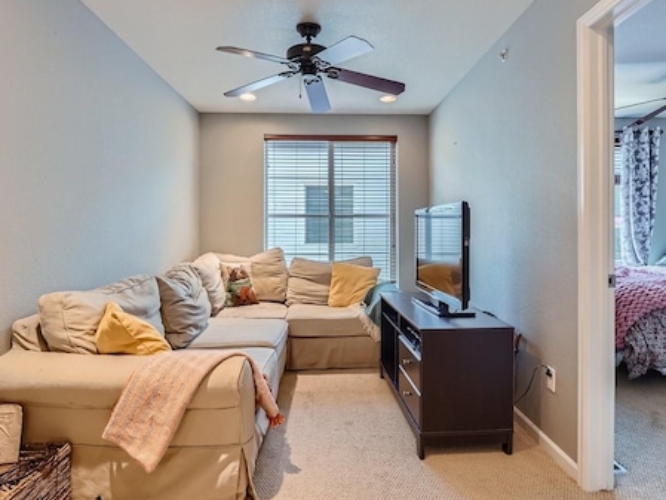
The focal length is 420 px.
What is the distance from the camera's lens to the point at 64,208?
2.25 m

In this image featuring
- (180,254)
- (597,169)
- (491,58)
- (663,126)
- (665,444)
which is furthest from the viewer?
(663,126)

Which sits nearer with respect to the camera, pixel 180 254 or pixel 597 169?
pixel 597 169

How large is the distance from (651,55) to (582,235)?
241cm

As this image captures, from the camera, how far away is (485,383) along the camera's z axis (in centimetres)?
220

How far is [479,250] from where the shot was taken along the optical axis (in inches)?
128

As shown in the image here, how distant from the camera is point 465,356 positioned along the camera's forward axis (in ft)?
7.21

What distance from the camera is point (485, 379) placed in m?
2.20

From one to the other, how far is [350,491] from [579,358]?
120 cm

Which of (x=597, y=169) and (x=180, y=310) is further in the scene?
(x=180, y=310)

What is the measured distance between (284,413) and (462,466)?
113cm

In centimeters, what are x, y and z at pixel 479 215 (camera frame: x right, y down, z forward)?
(113, -27, 322)

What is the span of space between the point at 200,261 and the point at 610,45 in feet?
11.3

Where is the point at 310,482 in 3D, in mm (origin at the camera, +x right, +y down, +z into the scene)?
(-103, 1084, 2015)

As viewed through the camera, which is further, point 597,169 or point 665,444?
point 665,444

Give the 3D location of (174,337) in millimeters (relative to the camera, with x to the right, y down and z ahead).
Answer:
(-1010, 551, 2707)

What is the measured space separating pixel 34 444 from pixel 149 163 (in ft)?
7.07

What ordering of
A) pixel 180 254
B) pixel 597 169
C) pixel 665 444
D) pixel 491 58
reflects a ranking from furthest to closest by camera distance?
pixel 180 254
pixel 491 58
pixel 665 444
pixel 597 169

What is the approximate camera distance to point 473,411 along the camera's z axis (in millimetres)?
2216

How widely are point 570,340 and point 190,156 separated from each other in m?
3.78

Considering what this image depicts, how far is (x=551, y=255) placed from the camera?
2195 millimetres

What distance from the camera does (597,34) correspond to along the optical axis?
181 cm

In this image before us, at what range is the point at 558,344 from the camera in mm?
2140
